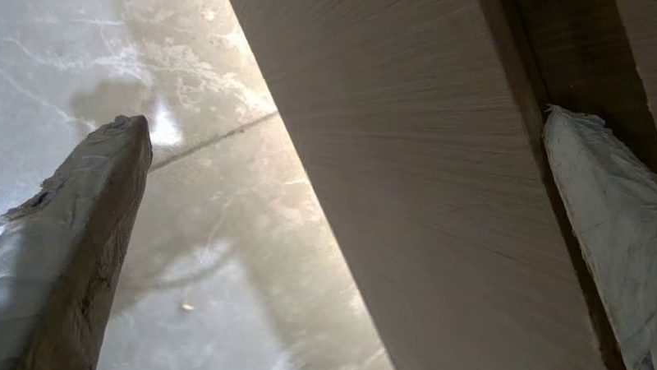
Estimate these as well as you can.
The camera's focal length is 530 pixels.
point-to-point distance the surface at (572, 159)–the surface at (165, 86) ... 46.6 cm
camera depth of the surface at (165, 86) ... 51.7 cm
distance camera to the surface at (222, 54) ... 52.7 cm
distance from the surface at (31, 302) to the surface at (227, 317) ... 49.6 cm
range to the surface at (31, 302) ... 7.5 cm
